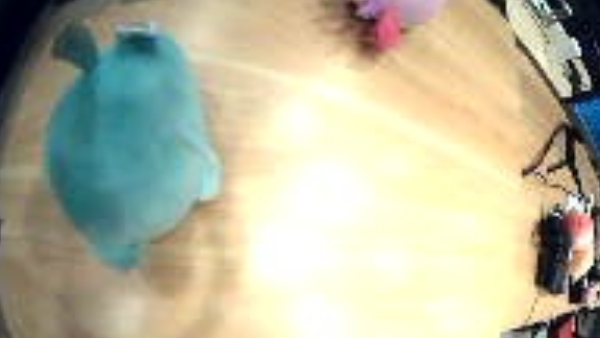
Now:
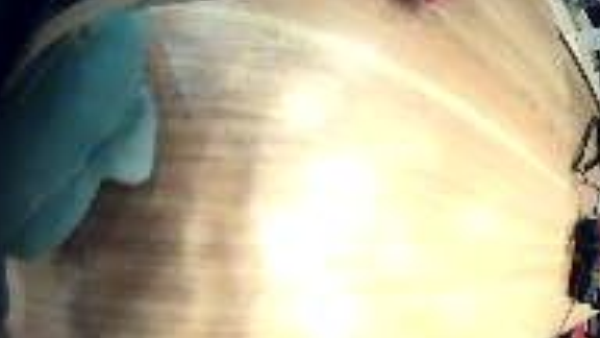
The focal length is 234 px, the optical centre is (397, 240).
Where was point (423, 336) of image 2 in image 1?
[384, 293]
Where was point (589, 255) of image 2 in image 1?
[553, 248]
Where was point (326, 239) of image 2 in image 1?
[313, 216]
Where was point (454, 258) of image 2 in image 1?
[406, 235]
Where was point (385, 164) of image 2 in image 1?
[352, 169]
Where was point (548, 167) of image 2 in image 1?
[500, 173]
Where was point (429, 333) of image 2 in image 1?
[389, 291]
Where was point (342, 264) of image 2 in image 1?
[323, 233]
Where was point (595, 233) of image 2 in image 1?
[557, 228]
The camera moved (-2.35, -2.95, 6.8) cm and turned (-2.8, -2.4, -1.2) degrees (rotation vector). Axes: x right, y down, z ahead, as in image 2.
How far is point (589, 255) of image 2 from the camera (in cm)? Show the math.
Match in image 1: (553, 248)
Lens distortion: too large to triangulate
Depth ≈ 43.8 cm
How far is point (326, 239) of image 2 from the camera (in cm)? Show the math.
Match in image 1: (313, 216)
Lens distortion: small
Without the rotation = (313, 216) rotated by (2.8, 2.4, 1.2) degrees = (324, 203)
Parallax in y = 203 − 239 = -36 px
Pixels from centre = 203 − 240 = -37 px
Depth = (focal length × move down − pixels from centre × move ahead) ÷ parallax = (234 × (-2.95) − (-37) × 6.8) ÷ (-36) = (-690.3 − (-251.6)) ÷ (-36) = -438.7 ÷ (-36) = 12.2 cm
